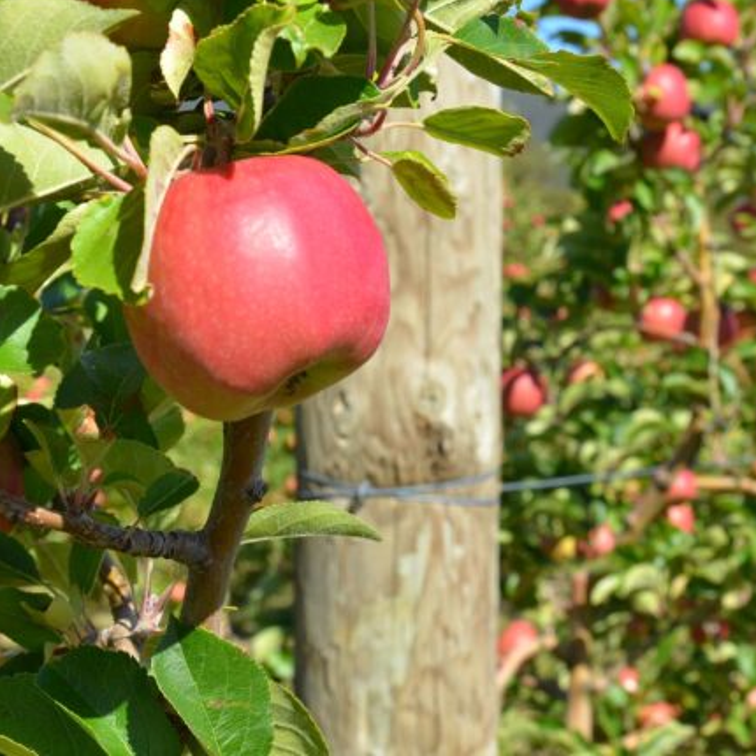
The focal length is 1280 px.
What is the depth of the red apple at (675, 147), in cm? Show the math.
Edge pixels: (641, 147), (702, 147)
Physical span: about 10.9 cm
Span in pixels = 702 - 641 = 61 px
Distance = focal length * physical span / span in pixels = 1280 * 10.9 / 61 = 228.7 cm
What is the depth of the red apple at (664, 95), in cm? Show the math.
Edge pixels: (664, 62), (664, 127)
Physical span: about 11.0 cm
Span in pixels = 127 - 62 = 65 px
Distance = focal length * physical span / span in pixels = 1280 * 11.0 / 65 = 216.6 cm
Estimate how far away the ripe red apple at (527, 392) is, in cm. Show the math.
Edge pixels: (524, 365), (524, 418)
Physical span: about 10.4 cm
Span in pixels = 418 - 365 = 53 px
Distance = focal length * physical span / span in pixels = 1280 * 10.4 / 53 = 251.2 cm
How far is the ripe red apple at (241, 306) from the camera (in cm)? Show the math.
Edge pixels: (249, 157), (249, 418)
Physical span: about 11.0 cm
Span in pixels = 418 - 157 = 261 px
Distance = focal length * physical span / span in pixels = 1280 * 11.0 / 261 = 53.9 cm
